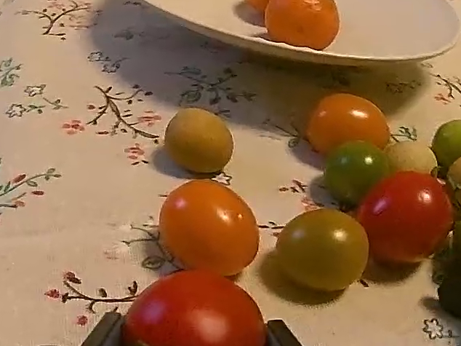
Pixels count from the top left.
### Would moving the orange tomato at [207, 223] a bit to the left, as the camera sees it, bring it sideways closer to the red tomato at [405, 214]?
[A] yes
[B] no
B

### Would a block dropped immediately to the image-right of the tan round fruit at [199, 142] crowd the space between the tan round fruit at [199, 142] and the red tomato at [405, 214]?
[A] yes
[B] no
A

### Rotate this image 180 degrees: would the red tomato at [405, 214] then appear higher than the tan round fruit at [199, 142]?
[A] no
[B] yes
B

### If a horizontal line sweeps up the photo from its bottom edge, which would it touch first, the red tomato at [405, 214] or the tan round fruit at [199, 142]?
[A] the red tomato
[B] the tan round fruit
A

